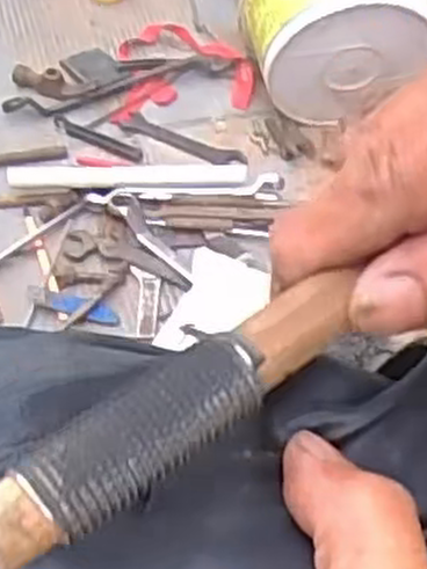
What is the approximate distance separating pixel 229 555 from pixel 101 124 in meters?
0.795

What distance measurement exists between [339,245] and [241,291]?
59.1 cm

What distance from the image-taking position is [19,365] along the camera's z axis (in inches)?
8.68

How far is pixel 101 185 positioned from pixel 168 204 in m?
0.066

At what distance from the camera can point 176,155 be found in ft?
3.105

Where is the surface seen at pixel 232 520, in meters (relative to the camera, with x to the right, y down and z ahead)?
(0.004, 0.052, 0.207)

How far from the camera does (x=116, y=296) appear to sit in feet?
2.681

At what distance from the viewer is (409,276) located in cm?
19.7

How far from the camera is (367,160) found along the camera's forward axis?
0.196m

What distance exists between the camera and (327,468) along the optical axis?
0.209 m

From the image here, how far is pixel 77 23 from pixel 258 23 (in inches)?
9.49

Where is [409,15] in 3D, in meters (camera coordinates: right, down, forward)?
(0.183, -0.254, 0.881)

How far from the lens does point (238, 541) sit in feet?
0.671

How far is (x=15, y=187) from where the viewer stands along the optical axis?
87.4cm

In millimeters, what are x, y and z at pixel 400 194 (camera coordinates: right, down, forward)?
(38, -18, 191)

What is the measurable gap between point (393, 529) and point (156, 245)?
2.182 feet

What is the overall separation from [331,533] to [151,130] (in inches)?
31.28

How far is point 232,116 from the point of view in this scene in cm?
99.0
